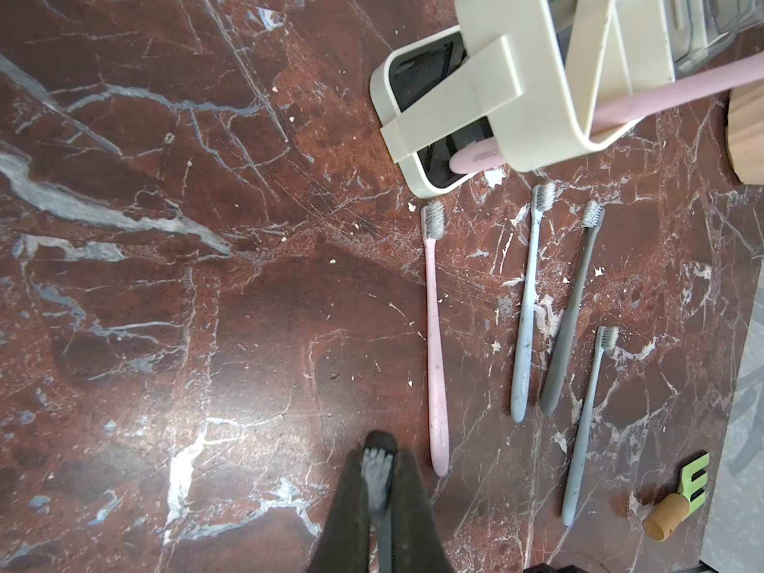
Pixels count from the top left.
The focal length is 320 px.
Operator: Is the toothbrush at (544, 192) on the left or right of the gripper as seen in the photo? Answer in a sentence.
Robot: That's right.
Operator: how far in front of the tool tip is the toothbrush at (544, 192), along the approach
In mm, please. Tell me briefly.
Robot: 195 millimeters forward.
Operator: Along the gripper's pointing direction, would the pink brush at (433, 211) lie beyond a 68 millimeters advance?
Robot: yes
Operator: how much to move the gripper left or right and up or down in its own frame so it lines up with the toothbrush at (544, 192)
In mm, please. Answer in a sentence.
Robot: Move 129 millimeters right and 35 millimeters up.
